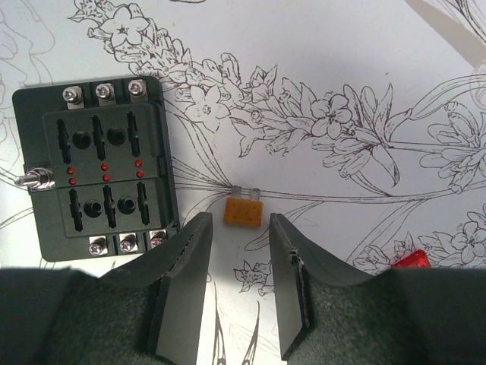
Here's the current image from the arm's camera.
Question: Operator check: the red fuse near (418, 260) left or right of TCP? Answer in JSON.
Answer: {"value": "right"}

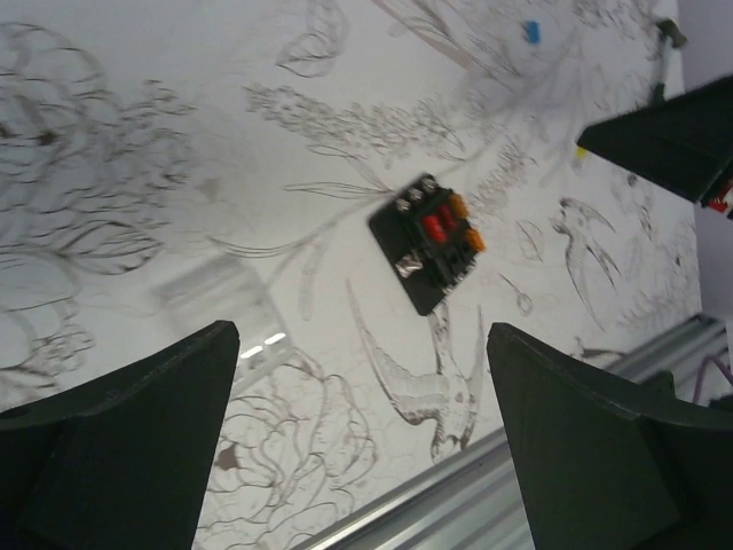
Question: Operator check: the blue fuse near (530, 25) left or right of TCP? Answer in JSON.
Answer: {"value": "right"}

